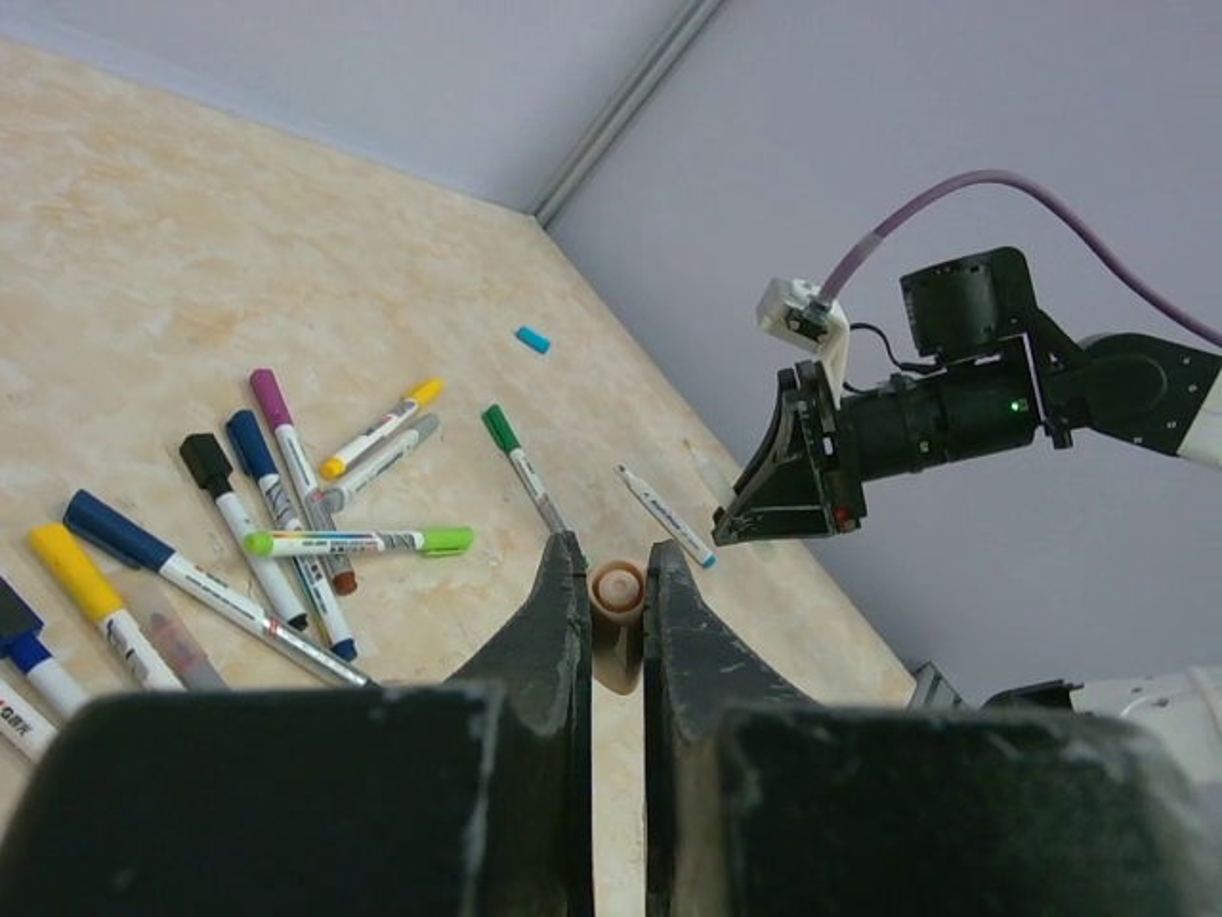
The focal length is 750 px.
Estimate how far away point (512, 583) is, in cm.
43.8
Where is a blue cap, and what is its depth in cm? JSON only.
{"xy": [107, 530], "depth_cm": 28.3}
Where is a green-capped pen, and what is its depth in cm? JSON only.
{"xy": [434, 543], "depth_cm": 39.9}
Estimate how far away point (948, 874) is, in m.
0.030
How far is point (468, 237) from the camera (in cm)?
75.8
